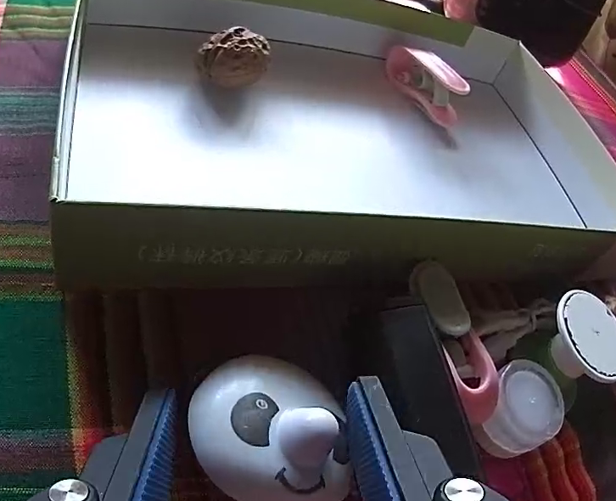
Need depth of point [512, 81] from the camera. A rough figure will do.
28 centimeters
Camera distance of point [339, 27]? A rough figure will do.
25 centimeters
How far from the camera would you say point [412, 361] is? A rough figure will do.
13 centimeters
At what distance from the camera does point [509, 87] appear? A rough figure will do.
29 centimeters
